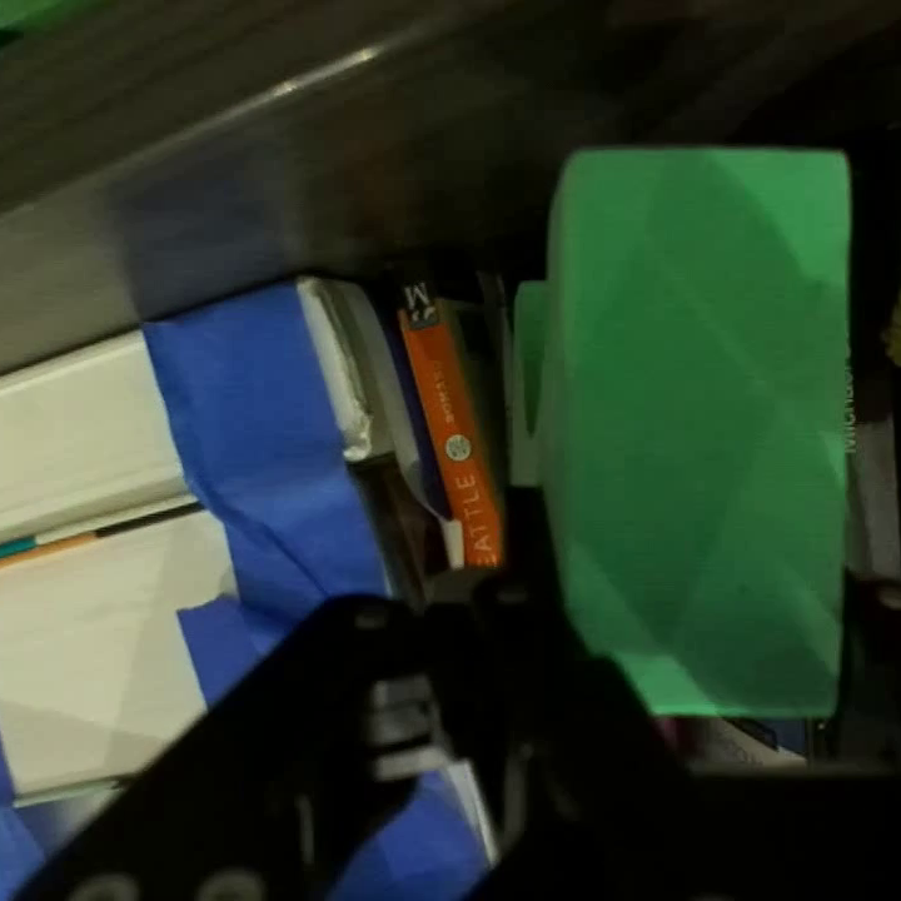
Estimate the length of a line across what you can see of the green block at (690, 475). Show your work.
Actual span ≈ 7.4 cm
Edges: (683, 715), (701, 148)
Span in the image = √((701 - 683)² + (715 - 148)²) = 567 px
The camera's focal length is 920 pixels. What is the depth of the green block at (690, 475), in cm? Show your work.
Depth = focal length × actual span / span in the image = 920 × 7.4 / 567 = 12.0 cm
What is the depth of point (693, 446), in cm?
11.8
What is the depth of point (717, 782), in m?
0.088
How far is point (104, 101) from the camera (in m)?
0.138
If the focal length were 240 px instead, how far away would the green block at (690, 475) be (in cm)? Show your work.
Depth = focal length × actual span / span in the image = 240 × 7.4 / 567 = 3.1 cm
